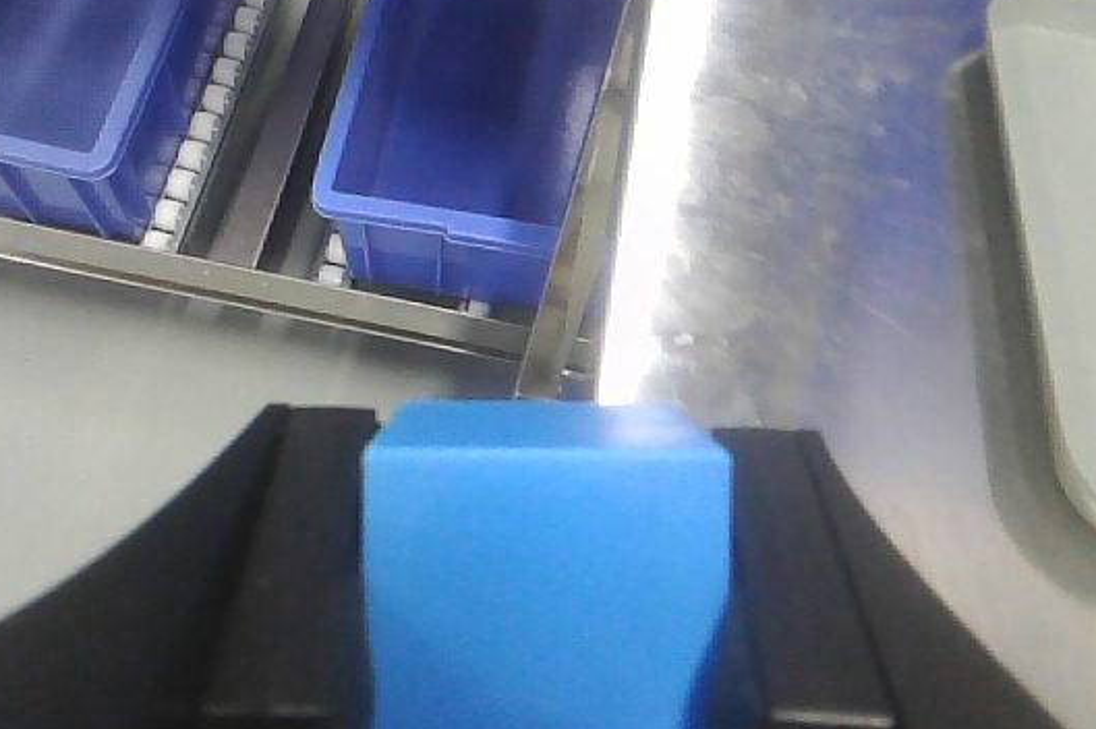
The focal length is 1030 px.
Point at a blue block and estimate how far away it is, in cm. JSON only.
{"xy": [545, 539], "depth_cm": 8.9}
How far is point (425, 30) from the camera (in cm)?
107.5
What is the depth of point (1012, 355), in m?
0.333
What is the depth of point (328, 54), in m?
1.074
